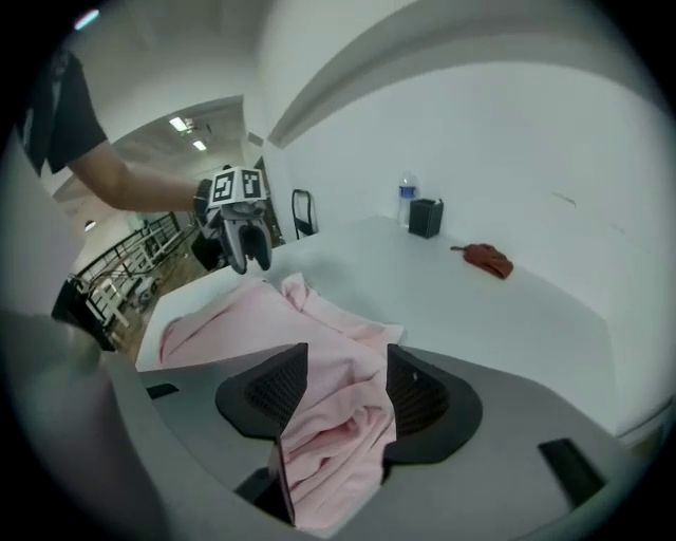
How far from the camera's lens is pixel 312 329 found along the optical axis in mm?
255

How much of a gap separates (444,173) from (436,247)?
0.842 ft

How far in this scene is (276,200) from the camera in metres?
1.95

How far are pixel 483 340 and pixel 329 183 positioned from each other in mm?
1166

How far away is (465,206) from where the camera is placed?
16.84 inches

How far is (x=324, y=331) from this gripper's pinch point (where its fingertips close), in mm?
153

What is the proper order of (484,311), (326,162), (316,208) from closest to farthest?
(484,311), (326,162), (316,208)

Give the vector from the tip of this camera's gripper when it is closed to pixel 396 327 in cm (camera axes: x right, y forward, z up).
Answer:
(9.2, 13.8, -4.2)

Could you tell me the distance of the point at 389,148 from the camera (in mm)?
561

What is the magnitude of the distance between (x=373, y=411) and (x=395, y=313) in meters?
0.17

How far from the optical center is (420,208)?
0.49 metres

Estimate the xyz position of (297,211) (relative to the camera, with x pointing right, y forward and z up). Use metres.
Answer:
(-0.541, 1.744, 0.659)

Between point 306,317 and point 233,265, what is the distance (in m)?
0.17

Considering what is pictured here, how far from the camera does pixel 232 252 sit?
248 mm

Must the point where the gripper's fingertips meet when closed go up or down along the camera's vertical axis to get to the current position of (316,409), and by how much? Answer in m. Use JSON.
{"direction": "down", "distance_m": 0.117}

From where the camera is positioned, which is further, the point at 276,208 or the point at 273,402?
the point at 276,208

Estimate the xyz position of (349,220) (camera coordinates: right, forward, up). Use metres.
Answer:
(0.032, 1.024, 0.320)

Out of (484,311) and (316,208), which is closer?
(484,311)

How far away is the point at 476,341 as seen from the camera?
209mm

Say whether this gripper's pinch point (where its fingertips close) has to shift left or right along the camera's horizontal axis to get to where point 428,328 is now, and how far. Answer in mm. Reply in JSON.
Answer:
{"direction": "right", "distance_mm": 152}

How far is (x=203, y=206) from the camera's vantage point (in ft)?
0.79

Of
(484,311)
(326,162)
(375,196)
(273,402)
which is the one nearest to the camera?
(273,402)

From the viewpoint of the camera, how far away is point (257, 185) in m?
0.26

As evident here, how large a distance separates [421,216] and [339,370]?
51.5 centimetres

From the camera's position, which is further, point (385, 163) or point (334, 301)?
point (385, 163)

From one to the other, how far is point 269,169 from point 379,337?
2.21m

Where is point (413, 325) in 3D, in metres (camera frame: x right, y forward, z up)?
(0.120, 0.256, -0.099)
